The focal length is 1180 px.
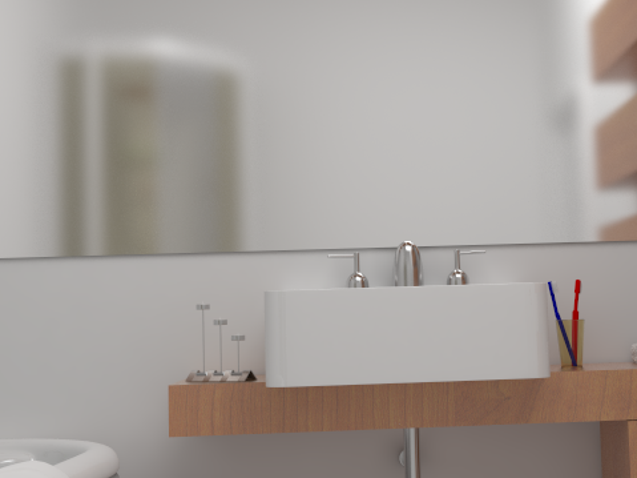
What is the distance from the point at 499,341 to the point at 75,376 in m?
1.22

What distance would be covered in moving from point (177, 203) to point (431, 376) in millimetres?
959

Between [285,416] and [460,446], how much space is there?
1.93 ft

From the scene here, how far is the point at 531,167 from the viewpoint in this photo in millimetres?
3232

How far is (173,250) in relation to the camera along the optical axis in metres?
3.25

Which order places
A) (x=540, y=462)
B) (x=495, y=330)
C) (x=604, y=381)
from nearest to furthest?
(x=495, y=330) → (x=604, y=381) → (x=540, y=462)

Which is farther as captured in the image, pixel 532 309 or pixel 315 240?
pixel 315 240

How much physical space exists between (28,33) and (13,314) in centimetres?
76

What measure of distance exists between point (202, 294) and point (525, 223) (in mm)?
905

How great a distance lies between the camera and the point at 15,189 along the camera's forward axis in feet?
10.8

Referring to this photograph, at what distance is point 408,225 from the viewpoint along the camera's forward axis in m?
3.23

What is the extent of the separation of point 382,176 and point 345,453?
2.49ft

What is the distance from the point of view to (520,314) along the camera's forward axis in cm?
267

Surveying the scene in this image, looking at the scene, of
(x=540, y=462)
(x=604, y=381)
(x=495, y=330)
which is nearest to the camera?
(x=495, y=330)

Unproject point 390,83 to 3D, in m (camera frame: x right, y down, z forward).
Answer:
(0.20, -0.43, 3.26)

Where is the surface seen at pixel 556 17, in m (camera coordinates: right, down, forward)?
(0.67, -0.62, 3.26)

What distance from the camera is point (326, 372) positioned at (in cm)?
268

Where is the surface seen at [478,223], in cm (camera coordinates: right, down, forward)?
(44, -4, 323)

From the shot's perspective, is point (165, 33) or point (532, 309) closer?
point (532, 309)

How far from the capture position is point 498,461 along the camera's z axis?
3196 millimetres

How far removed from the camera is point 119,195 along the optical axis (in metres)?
3.27

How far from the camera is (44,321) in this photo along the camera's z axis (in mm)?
3264
